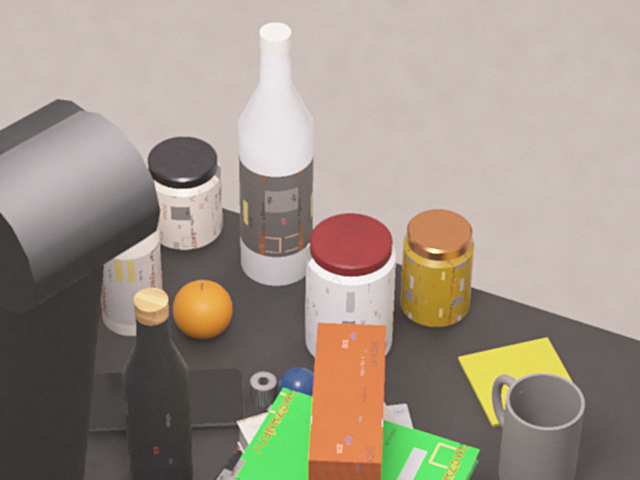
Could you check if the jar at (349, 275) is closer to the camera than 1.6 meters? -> No
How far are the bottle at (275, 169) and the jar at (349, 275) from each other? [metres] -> About 0.15 meters
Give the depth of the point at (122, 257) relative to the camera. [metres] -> About 2.06 meters
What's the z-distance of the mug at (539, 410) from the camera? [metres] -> About 1.98 meters
